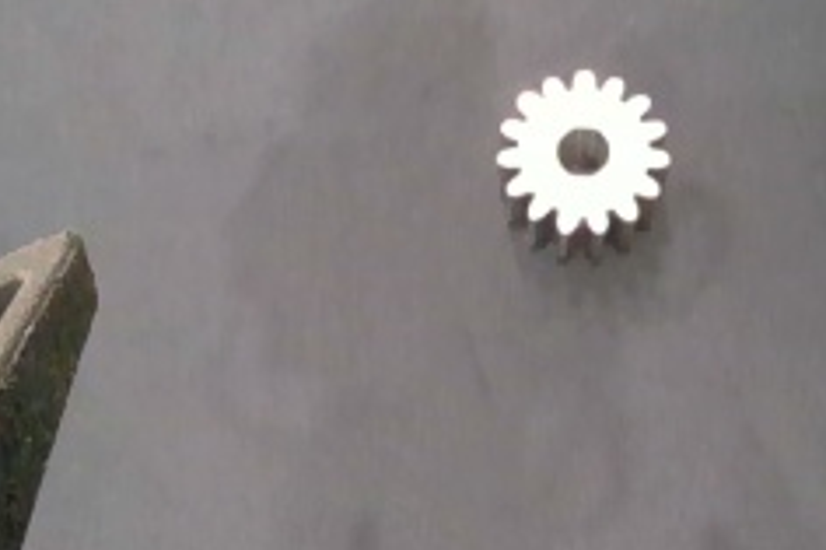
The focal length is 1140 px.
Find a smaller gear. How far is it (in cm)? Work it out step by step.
Pixel: (586, 159)
Edges: (569, 85), (600, 243)
Size in the image = sqrt((600 - 569)^2 + (243 - 85)^2) = 161 px
Physical size ≈ 4.9 cm
Depth = focal length * physical size / size in the image = 1140 * 4.9 / 161 = 34.7 cm
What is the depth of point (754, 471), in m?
0.347
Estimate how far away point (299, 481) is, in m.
0.357
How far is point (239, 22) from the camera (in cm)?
38.9
